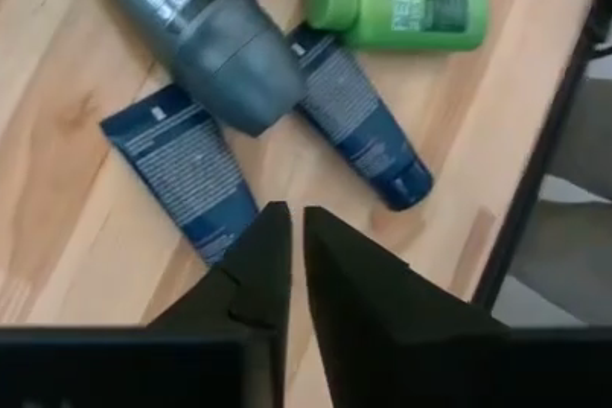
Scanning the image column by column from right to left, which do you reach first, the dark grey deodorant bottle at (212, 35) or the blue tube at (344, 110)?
The blue tube.

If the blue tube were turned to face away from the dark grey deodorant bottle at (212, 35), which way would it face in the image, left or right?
Right.

